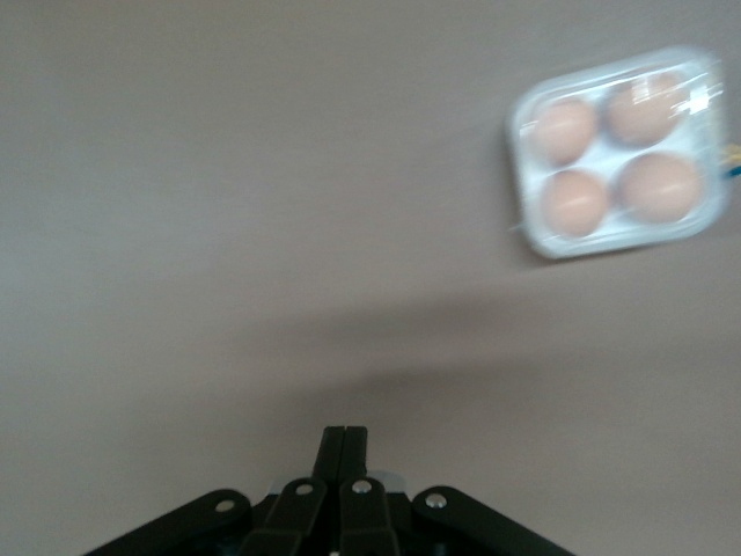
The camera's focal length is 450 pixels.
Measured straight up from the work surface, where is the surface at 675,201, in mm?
It's 54 mm up.
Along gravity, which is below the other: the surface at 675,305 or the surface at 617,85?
The surface at 675,305 is lower.
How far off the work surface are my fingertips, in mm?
The drop is 177 mm.
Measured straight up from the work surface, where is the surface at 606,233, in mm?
Its height is 44 mm.
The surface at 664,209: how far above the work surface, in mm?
Its height is 53 mm.
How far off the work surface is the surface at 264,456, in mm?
Its height is 0 mm.
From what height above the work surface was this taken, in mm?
The camera is at 320 mm.
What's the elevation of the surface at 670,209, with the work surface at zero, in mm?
Its height is 53 mm.
